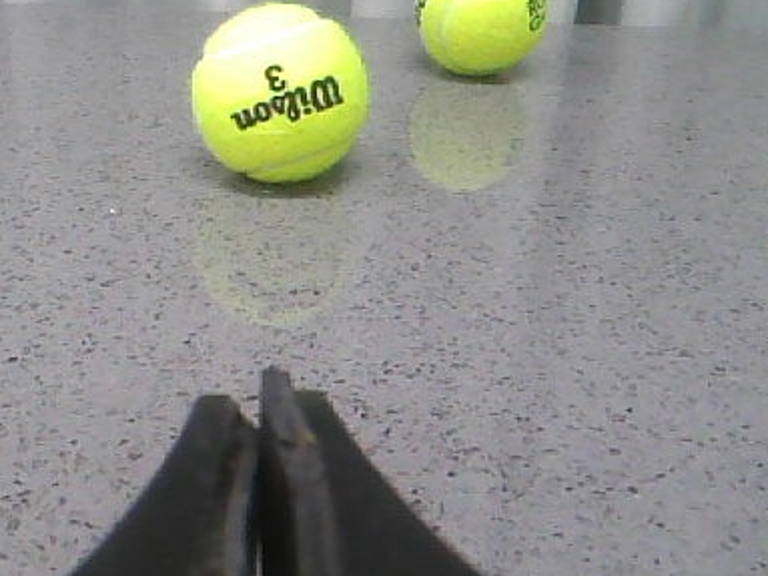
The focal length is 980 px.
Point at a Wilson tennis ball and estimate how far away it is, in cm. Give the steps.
Location: (277, 93)
Opposite edges: (191, 93), (369, 93)
Size in the image = 369 − 191 = 178 px
True size ≈ 6.6 cm
Depth = focal length × true size ÷ size in the image = 980 × 6.6 ÷ 178 = 36.3 cm
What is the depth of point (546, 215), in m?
0.361
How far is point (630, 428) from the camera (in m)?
0.247
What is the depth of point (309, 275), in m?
0.314
